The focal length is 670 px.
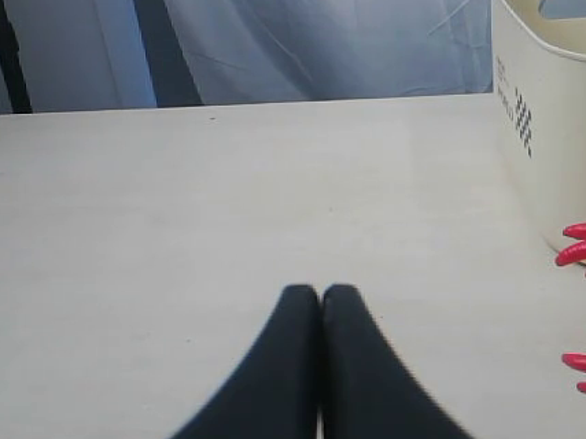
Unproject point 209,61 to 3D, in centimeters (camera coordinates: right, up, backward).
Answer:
(-12.4, 23.4, -98.5)

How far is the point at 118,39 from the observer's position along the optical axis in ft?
3.473

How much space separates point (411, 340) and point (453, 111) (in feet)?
1.022

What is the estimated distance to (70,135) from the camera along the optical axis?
682mm

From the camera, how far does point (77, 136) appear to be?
677 millimetres

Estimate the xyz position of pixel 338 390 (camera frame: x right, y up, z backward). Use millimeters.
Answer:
(6, -21, -86)

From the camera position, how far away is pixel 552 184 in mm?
409

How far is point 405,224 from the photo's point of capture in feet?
1.611

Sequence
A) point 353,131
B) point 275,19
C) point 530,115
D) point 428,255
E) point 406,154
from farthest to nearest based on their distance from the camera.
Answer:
point 275,19, point 353,131, point 406,154, point 428,255, point 530,115

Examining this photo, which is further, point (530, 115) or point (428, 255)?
point (428, 255)

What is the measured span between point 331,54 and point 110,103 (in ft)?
1.511

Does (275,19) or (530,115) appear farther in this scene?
(275,19)

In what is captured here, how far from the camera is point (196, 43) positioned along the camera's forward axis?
3.186ft

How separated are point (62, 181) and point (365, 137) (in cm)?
27.1

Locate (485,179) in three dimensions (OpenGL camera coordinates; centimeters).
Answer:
(15.2, 3.2, -53.1)

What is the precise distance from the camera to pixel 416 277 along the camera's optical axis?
0.440 metres

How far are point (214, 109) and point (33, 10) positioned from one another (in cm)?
50.5

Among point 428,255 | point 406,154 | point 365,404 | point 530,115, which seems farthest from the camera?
point 406,154

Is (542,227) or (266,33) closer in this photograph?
(542,227)

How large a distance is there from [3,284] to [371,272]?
253 millimetres

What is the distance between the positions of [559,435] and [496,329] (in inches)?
2.91

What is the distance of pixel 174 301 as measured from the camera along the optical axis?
0.447 meters

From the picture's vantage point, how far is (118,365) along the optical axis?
40.4cm
